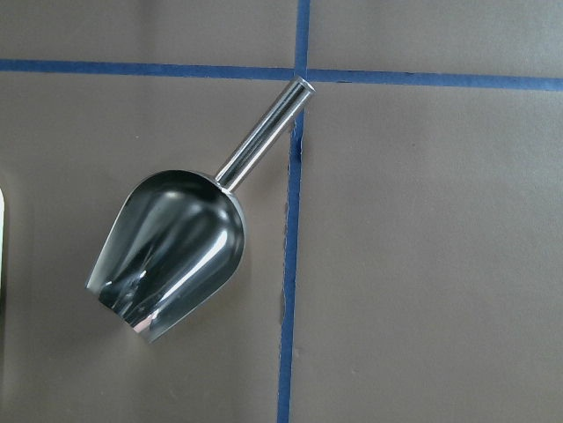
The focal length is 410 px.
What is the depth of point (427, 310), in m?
0.335
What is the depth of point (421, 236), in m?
0.334
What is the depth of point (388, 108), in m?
0.333
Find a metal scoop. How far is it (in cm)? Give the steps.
Location: (172, 248)
Opposite edges: (116, 313), (306, 82)
Span in pixels = sqrt((306 - 116)^2 + (313 - 82)^2) = 299 px
Actual span: about 23.1 cm
Distance from the camera = focal length * actual span / span in pixels = 410 * 23.1 / 299 = 31.7 cm
